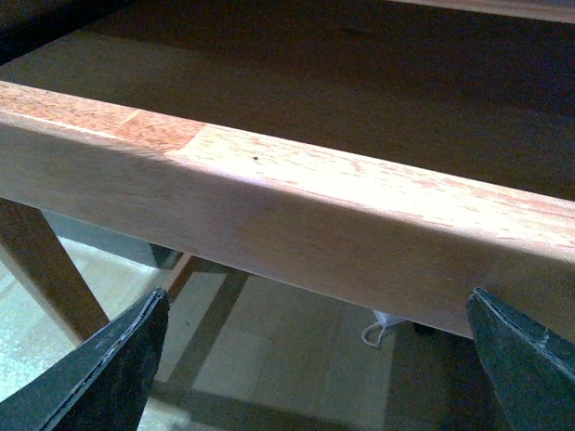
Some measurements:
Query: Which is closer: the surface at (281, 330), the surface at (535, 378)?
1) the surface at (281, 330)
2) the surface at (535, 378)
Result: 2
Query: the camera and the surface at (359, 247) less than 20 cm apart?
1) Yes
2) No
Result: 1
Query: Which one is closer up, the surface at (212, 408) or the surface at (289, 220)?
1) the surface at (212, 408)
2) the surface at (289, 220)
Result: 2
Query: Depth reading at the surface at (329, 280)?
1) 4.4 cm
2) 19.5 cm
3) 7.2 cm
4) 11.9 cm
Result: 4
